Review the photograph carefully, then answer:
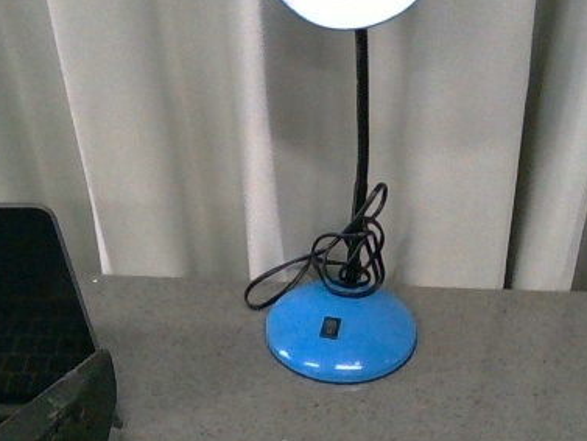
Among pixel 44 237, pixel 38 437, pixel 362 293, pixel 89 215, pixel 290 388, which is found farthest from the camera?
pixel 89 215

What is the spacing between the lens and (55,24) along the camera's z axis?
523mm

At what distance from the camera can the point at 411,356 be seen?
0.545m

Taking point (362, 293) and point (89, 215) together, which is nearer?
point (362, 293)

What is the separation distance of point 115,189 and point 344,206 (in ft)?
0.742

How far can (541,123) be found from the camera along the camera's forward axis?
55.6cm

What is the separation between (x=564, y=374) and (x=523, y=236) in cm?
14.7

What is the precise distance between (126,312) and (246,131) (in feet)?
0.692

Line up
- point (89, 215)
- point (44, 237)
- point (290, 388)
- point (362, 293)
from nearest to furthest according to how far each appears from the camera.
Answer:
point (44, 237), point (290, 388), point (362, 293), point (89, 215)

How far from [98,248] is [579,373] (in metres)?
0.485

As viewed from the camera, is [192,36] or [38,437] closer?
[38,437]

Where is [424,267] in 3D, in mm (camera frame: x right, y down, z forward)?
(134, 48, 634)

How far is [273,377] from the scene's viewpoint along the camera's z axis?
1.720 feet

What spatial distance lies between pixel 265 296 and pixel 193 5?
28.1 cm

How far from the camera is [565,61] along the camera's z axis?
20.50 inches

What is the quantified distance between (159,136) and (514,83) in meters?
0.321

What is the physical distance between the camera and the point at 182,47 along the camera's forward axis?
57.6 cm

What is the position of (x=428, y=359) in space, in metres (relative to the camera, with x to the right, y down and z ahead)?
(0.119, 0.122, 0.541)

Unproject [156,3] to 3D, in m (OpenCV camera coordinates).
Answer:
(-0.119, -0.188, 0.541)

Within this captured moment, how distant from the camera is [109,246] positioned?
644 millimetres

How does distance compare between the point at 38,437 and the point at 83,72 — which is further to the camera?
the point at 83,72

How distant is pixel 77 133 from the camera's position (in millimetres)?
576

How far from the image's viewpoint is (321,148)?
0.591 metres
